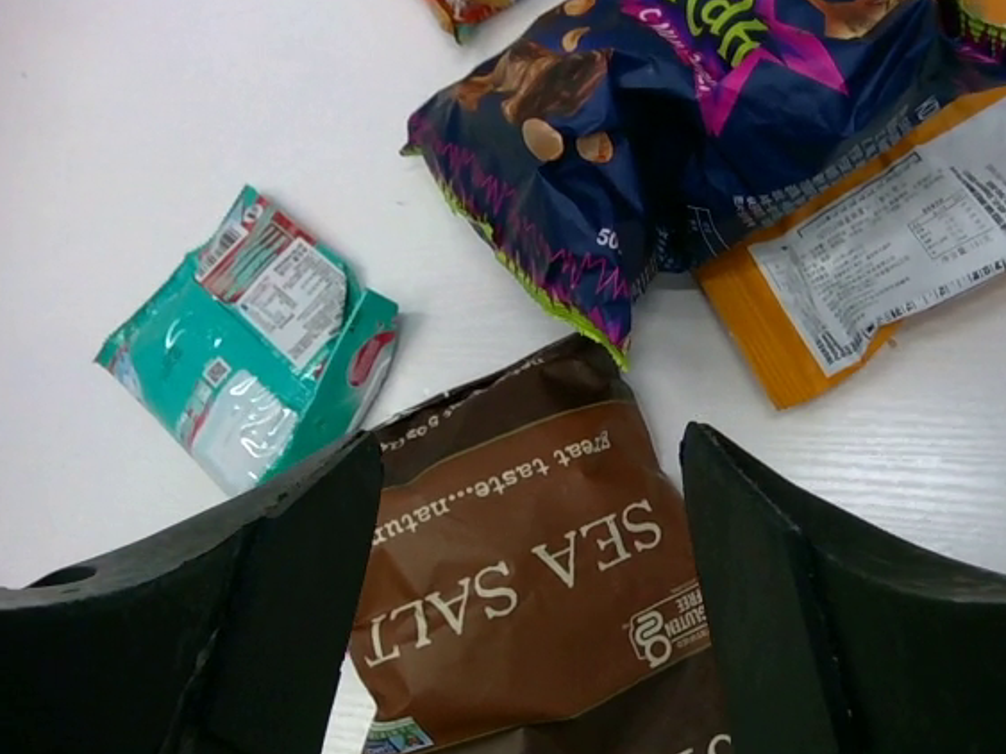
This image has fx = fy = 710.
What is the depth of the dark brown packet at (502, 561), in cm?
25.9
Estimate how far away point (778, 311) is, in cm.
28.0
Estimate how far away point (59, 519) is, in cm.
39.0
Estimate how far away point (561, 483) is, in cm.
25.4
